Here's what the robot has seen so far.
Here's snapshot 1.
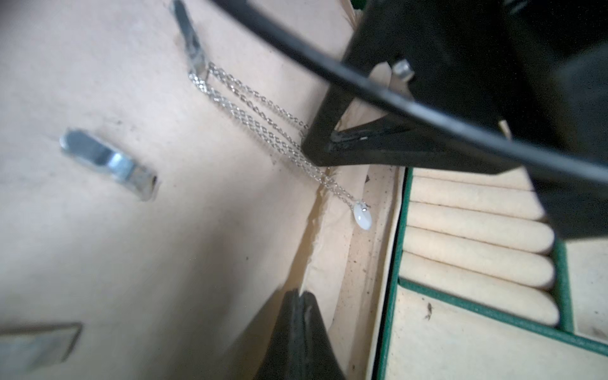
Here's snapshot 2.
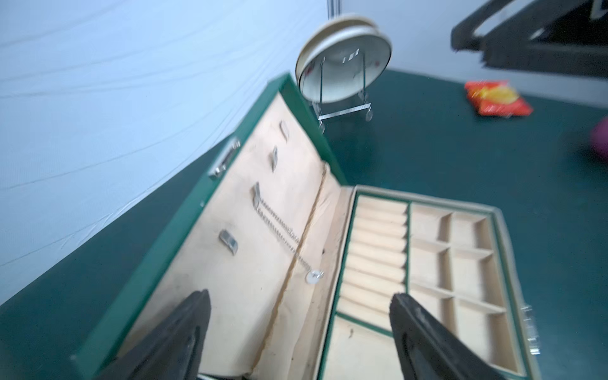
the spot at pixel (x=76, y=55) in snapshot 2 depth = 0.295 m
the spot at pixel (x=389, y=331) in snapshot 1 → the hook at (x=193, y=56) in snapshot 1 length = 0.170 m
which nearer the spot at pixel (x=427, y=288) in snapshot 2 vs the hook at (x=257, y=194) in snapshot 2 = The hook at (x=257, y=194) in snapshot 2
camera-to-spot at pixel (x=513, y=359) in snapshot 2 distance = 0.179 m
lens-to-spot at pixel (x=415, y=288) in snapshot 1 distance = 0.140 m
